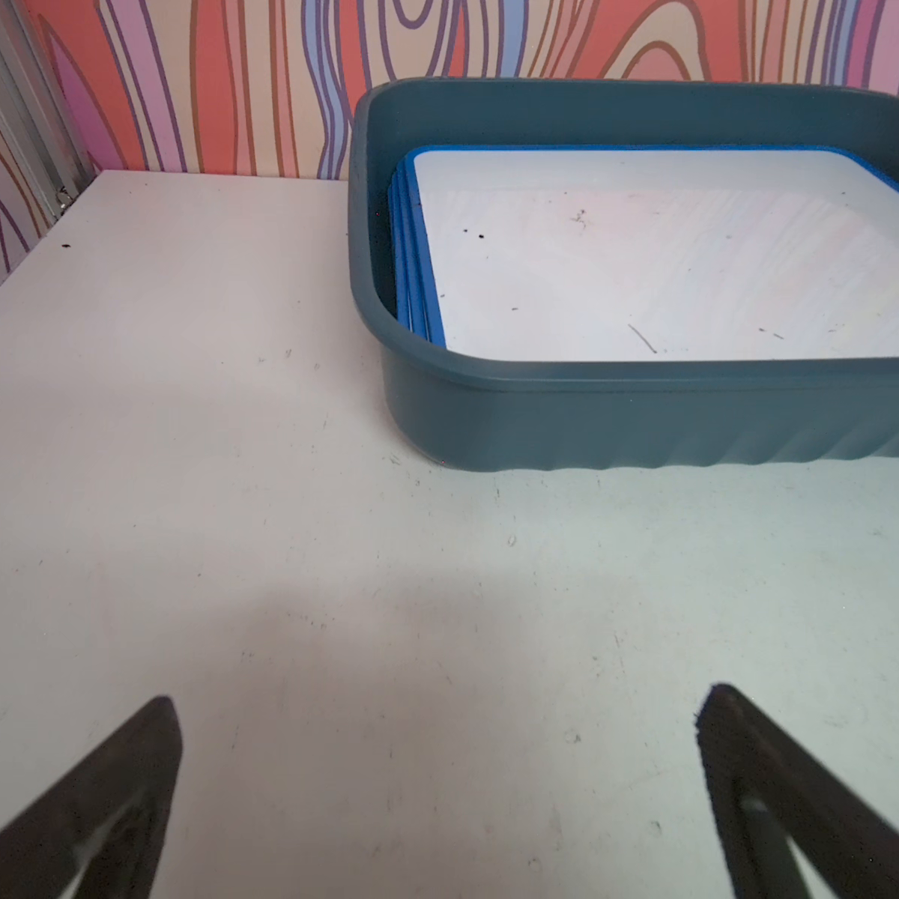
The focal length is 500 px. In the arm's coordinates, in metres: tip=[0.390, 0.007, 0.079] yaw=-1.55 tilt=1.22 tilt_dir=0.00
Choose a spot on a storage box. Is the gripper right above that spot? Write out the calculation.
Storage box: at (751, 423)
Where the gripper would land: (407, 799)
Error right in the image: about 0.120 m
Error up in the image: about 0.100 m
Image right, in the arm's axes = (cos(yaw), sin(yaw)) = (cos(-1.55), sin(-1.55)) = (0.021, -1.000)
Image up, in the arm's axes = (-sin(yaw), cos(yaw)) = (1.000, 0.021)
Move = error right * image right + error up * image up = 0.120 * (0.021, -1.000) + 0.100 * (1.000, 0.021) = (0.103, -0.118) m
Goal = tip + move = (0.390, 0.007) + (0.103, -0.118) = (0.493, -0.111) m
Distance to move = sqrt(0.103^2 + (-0.118)^2) = 0.157 m
Lined up (within 0.02 m)? 0.157 >= 0.02, so no
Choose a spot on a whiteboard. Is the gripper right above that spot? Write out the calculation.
Whiteboard: at (713, 264)
Where the gripper would land: (407, 799)
Error right in the image: about 0.145 m
Error up in the image: about 0.201 m
Image right, in the arm's axes = (cos(yaw), sin(yaw)) = (cos(-1.55), sin(-1.55)) = (0.021, -1.000)
Image up, in the arm's axes = (-sin(yaw), cos(yaw)) = (1.000, 0.021)
Move = error right * image right + error up * image up = 0.145 * (0.021, -1.000) + 0.201 * (1.000, 0.021) = (0.204, -0.141) m
Goal = tip + move = (0.390, 0.007) + (0.204, -0.141) = (0.594, -0.134) m
Distance to move = sqrt(0.204^2 + (-0.141)^2) = 0.248 m
Lined up (within 0.02 m)? 0.248 >= 0.02, so no
